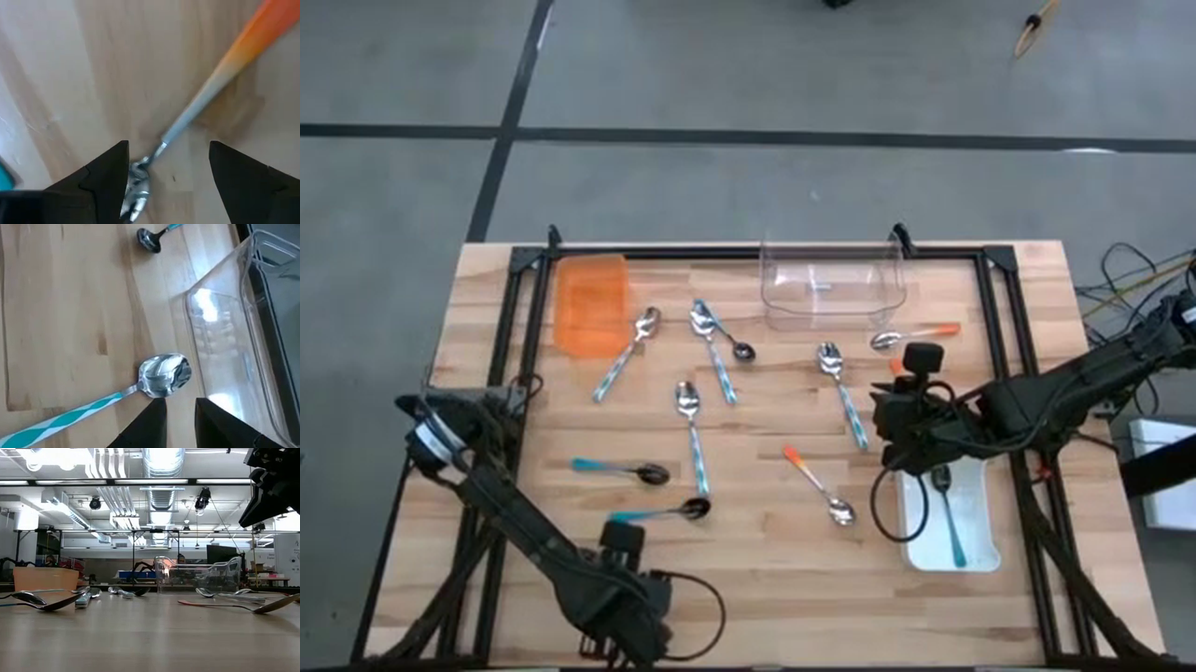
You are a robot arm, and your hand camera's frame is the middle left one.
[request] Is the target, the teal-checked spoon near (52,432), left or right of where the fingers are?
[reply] left
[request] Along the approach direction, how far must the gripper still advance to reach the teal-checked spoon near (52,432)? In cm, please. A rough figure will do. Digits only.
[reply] 9
